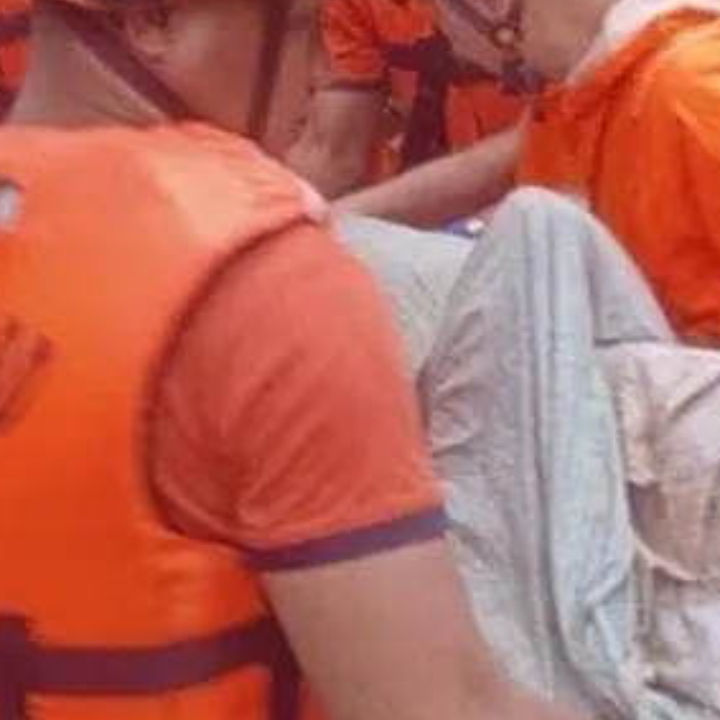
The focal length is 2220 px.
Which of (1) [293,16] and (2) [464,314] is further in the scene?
(2) [464,314]

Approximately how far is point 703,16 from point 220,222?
1620mm

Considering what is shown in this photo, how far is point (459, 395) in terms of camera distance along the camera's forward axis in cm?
243

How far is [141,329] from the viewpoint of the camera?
5.64ft

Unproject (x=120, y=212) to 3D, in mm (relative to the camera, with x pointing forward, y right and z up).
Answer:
(1769, -188, 117)

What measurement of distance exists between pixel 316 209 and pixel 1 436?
0.31 m

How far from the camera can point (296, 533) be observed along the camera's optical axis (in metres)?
1.72

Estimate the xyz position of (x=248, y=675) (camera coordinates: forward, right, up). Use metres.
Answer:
(1.83, -0.09, -0.26)

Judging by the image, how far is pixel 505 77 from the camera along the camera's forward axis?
342 centimetres

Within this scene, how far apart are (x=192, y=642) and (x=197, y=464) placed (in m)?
0.15

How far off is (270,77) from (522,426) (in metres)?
0.62

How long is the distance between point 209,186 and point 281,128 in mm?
207

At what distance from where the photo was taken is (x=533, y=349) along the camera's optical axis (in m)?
2.42

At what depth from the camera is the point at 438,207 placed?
4017mm

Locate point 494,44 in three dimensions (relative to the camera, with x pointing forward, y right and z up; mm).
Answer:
(3293, 200, 470)

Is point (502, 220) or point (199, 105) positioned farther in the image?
point (502, 220)

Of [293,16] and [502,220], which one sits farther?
[502,220]

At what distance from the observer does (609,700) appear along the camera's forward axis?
7.79 ft

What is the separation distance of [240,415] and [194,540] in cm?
12

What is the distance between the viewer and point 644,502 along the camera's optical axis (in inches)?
99.2

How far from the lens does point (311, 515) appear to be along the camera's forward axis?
1.71 m
